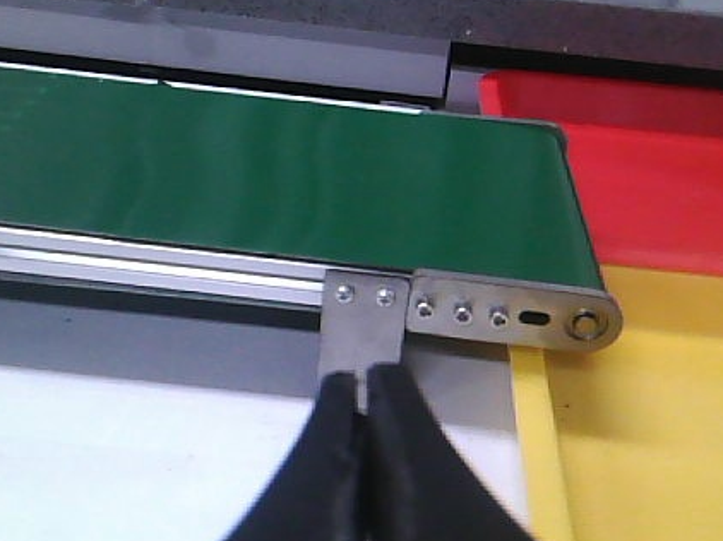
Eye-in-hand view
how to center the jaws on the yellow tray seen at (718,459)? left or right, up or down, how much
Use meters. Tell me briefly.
Shift 0.140 m to the right and 0.145 m down.
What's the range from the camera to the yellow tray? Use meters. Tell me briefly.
Estimated at 0.341 m.
